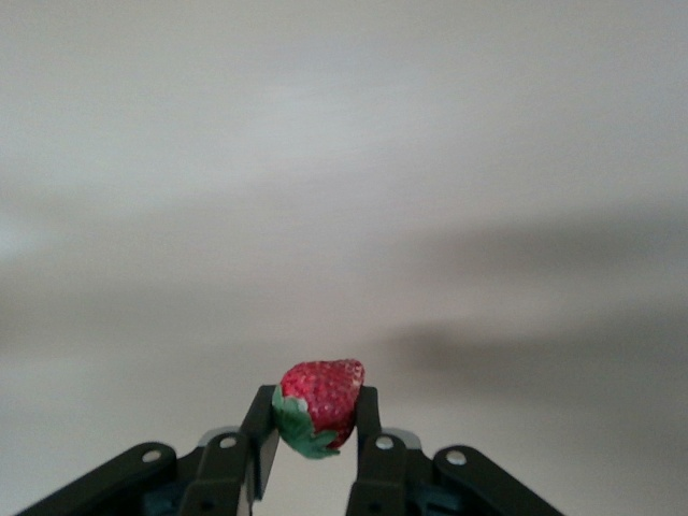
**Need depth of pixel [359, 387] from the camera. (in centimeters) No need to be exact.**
15

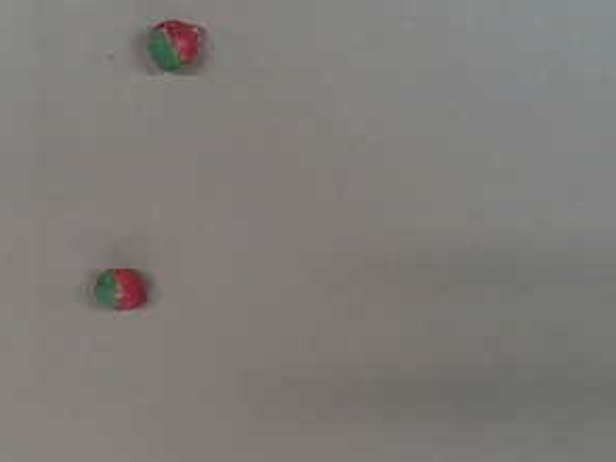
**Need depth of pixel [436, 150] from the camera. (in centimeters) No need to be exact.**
60

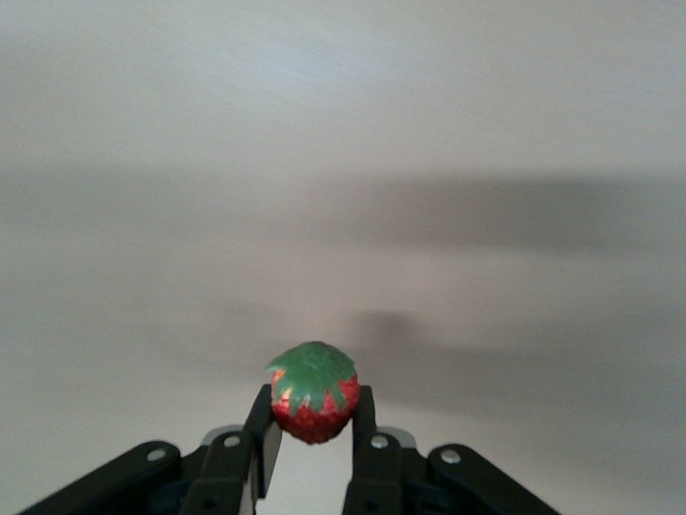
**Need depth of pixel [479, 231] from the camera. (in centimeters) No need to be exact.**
18

